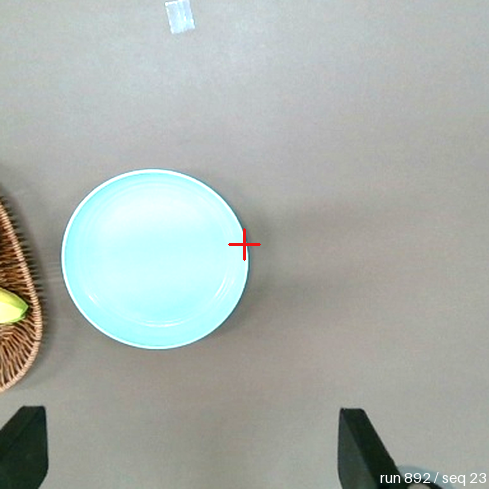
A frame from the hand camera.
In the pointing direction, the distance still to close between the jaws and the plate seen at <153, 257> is 38 centimeters.
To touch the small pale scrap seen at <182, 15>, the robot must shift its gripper 3 centimeters to the left, 25 centimeters up and 36 centimeters forward.
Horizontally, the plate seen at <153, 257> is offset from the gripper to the left.
